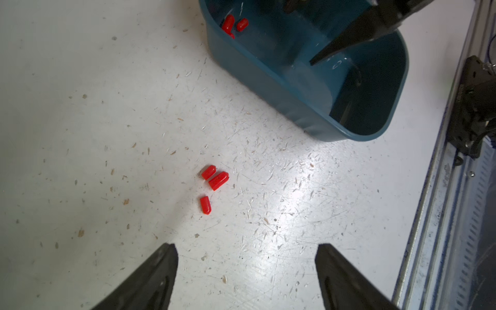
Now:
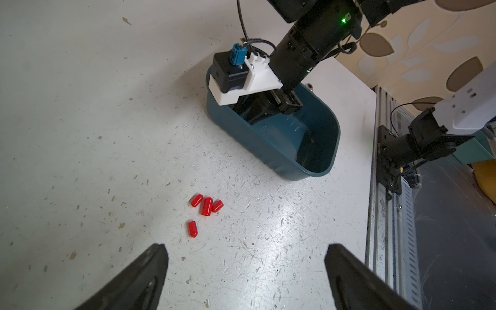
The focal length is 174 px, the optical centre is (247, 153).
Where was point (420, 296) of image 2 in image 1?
[471, 277]
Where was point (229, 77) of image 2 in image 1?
moved
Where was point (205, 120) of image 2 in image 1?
[215, 63]
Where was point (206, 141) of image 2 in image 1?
[218, 95]
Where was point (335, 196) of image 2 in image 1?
[385, 161]
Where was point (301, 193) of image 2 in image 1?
[339, 160]
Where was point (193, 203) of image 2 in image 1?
[204, 175]
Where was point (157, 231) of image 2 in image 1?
[166, 207]
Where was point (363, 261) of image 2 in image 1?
[406, 238]
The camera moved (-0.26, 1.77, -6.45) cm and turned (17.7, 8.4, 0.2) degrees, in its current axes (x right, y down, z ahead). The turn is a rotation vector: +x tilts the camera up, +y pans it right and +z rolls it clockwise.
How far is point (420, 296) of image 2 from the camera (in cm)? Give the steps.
Match in image 1: (471, 277)
Lens distortion: small, but non-square pixels can throw off triangulation
Estimated depth ≈ 32.0 cm
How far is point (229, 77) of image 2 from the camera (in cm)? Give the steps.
Match in image 1: it moved, so can't triangulate
Estimated depth ≈ 18.3 cm
